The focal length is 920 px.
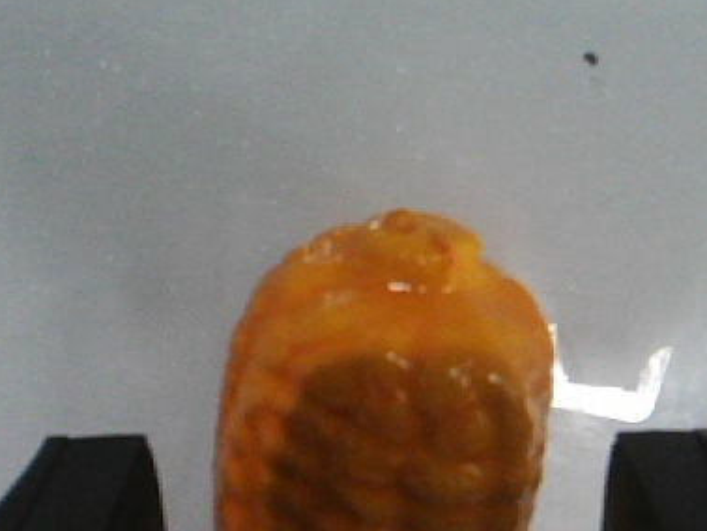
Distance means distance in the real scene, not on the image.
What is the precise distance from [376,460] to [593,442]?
57mm

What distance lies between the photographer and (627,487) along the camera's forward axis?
10.6 centimetres

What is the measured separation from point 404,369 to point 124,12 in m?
0.068

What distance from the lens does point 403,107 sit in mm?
133

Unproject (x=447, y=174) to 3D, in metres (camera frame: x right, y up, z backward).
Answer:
(0.014, 0.013, -0.136)

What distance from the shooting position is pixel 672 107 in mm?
130

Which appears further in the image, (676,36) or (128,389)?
(128,389)

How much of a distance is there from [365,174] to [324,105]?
0.012 meters

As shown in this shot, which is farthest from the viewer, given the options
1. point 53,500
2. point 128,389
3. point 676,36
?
point 128,389

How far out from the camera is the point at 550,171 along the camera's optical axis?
0.441 ft

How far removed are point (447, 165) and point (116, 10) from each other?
53 mm

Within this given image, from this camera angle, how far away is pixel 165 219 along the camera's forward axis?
5.63 inches

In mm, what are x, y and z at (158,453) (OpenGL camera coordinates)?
(-33, -32, -158)

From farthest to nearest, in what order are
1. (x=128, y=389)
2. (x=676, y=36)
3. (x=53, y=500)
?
(x=128, y=389), (x=676, y=36), (x=53, y=500)

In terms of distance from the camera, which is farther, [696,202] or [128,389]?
[128,389]

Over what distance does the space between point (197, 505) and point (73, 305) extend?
0.041 meters

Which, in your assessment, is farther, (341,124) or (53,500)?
(341,124)

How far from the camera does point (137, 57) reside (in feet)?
0.443

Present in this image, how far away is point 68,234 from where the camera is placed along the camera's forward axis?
0.146 metres

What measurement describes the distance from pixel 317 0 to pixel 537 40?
31 millimetres

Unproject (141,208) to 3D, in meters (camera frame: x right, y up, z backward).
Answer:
(-0.033, 0.009, -0.143)

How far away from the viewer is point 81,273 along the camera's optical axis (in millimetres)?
148

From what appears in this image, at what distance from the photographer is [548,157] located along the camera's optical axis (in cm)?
13.4
